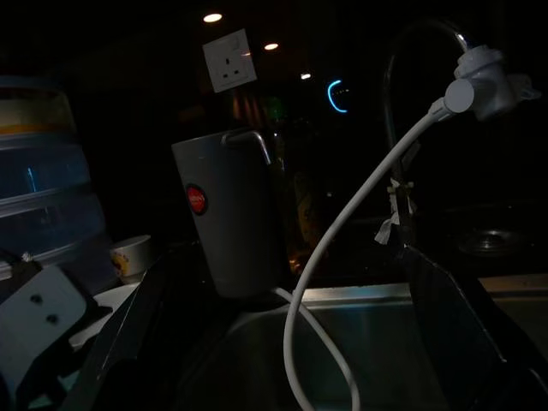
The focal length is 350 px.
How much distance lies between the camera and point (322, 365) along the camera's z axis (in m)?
0.493

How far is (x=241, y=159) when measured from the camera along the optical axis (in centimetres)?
47.1

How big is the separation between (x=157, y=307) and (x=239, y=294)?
445mm

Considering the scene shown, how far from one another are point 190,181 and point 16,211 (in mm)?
311

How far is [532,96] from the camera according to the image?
31.3cm

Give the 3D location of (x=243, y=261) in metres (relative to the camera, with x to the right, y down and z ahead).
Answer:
(-0.043, 0.093, 0.491)

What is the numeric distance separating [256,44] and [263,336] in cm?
44.4

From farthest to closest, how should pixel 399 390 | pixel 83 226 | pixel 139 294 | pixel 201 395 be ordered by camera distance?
pixel 83 226
pixel 399 390
pixel 201 395
pixel 139 294

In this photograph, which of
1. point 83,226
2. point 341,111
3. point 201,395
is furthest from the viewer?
point 83,226

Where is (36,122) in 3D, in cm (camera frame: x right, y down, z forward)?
(-40.7, -12.6, 58.9)

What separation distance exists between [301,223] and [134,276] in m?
0.351

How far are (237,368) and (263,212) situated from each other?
21.4 cm

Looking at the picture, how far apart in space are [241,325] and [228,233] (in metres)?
0.135

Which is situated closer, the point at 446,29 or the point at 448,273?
the point at 448,273

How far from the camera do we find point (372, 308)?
0.459 metres

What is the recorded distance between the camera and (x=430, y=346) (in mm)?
89

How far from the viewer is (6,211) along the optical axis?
0.548 metres

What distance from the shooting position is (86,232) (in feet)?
2.124

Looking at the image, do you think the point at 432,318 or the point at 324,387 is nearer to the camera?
the point at 432,318

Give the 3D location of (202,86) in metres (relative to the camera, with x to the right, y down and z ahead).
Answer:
(-0.122, -0.188, 0.591)

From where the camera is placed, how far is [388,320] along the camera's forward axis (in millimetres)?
453

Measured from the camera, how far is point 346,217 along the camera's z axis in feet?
1.328
